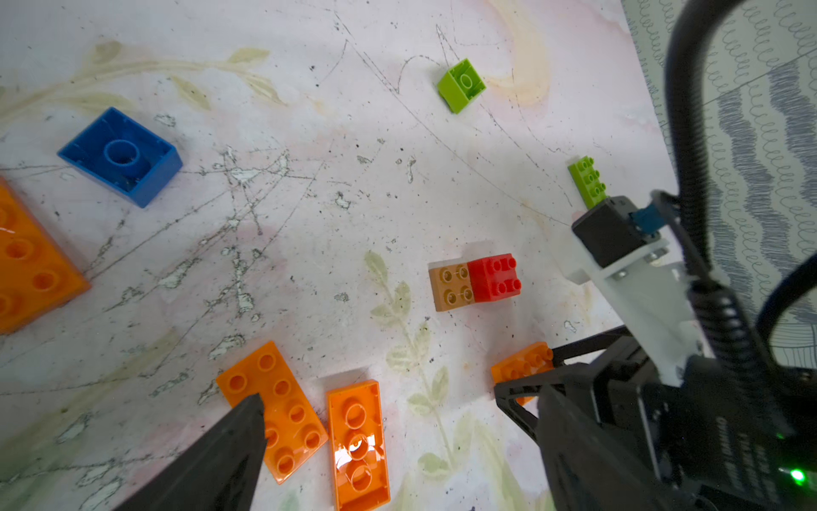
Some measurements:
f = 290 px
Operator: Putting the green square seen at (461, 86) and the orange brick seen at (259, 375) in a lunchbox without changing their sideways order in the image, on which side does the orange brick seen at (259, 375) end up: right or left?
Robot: Left
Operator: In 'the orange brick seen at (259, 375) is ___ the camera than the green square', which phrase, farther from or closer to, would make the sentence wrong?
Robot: Farther from
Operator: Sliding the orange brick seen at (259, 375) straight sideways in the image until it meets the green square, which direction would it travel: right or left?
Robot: Right
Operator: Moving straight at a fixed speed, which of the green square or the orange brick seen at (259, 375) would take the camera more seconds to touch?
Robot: The green square
